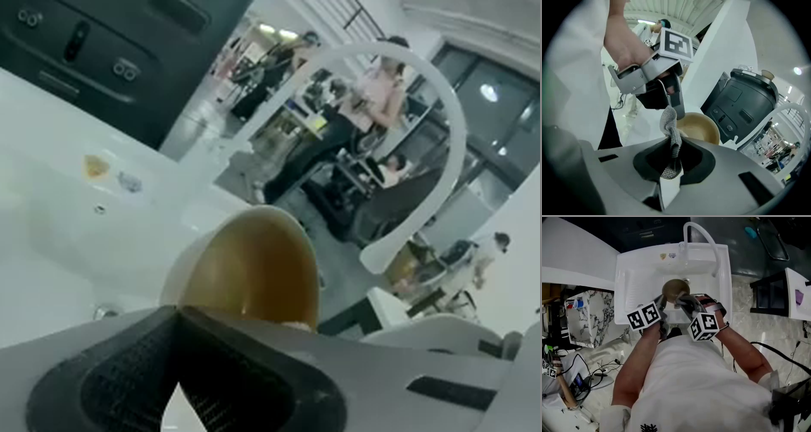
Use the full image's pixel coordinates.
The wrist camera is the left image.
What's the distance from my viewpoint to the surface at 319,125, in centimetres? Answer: 172.1 cm
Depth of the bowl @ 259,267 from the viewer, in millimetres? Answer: 166 mm
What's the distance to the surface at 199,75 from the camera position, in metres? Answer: 0.517 m
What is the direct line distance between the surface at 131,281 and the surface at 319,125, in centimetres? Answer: 160.9 cm
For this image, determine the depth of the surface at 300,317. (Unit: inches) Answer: 6.9 in
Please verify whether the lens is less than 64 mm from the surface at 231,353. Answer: no
